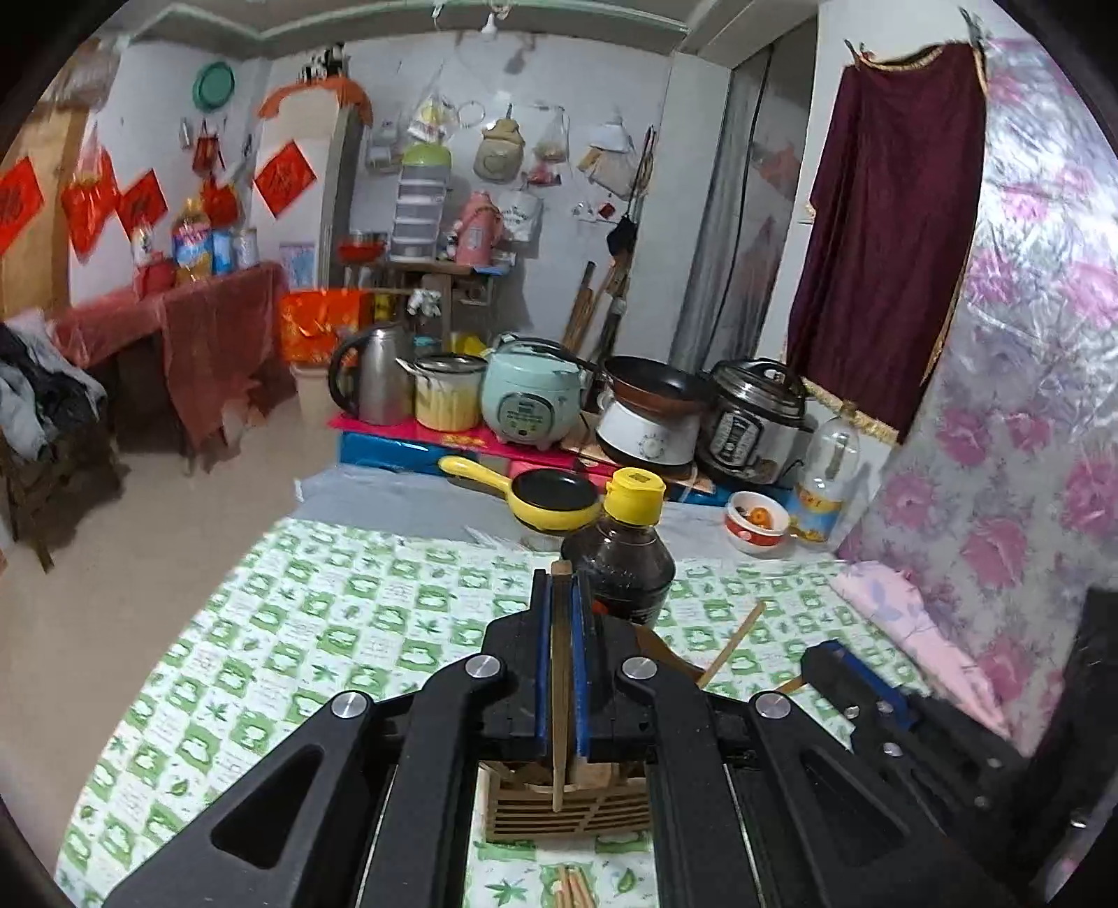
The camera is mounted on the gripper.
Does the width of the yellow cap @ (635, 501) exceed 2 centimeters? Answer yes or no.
Yes

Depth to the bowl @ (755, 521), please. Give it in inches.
Approximately 27.3 inches

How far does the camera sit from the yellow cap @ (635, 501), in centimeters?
Approximately 23.7 centimeters

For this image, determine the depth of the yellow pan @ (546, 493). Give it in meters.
Approximately 0.686 meters

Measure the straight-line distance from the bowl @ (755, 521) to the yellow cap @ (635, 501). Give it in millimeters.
Approximately 549 millimeters

